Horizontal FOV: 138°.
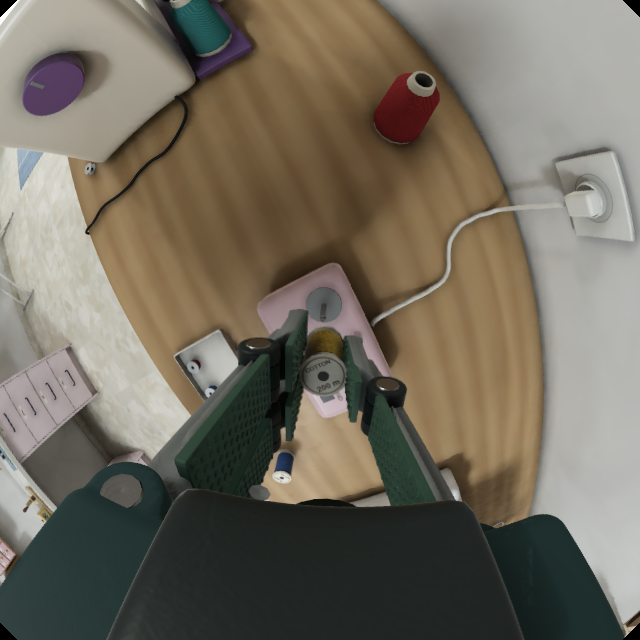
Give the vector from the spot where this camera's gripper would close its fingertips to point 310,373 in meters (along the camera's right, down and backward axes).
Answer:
(-0.009, 0.004, 0.011)

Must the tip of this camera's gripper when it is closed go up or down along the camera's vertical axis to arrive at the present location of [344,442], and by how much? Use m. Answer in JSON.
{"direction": "down", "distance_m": 0.178}

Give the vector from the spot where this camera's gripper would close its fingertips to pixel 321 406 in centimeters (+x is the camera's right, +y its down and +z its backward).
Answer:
(-0.1, 8.2, -15.6)

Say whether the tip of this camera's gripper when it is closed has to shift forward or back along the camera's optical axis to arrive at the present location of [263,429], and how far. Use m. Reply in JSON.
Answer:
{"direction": "back", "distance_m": 0.062}

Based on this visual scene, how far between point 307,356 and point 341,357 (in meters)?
0.022

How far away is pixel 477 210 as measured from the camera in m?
0.298

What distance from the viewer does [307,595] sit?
0.039 feet

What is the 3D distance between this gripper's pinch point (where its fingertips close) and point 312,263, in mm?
187

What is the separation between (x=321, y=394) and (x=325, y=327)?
0.059 m

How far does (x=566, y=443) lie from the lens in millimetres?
318

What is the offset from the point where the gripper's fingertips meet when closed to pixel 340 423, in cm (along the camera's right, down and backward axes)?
(3.0, 13.7, -22.9)

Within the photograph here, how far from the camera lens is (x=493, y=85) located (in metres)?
0.177

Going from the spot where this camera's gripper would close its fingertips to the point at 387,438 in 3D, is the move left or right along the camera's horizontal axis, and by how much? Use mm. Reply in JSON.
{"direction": "right", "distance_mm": 23}

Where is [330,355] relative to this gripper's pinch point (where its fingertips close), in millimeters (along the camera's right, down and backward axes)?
(4, -8, 14)

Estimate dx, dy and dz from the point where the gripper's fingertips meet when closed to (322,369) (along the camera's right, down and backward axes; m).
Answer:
(-0.001, 0.001, 0.012)

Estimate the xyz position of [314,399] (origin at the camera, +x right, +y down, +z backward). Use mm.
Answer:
(-7, 101, -327)

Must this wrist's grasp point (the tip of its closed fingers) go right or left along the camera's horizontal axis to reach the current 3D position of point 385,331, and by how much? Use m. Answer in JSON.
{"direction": "right", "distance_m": 0.087}

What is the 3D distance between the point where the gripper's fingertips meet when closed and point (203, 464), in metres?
0.121

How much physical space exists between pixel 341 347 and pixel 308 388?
0.133 ft

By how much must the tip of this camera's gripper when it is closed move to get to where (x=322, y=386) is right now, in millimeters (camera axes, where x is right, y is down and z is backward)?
(-1, 13, 8)
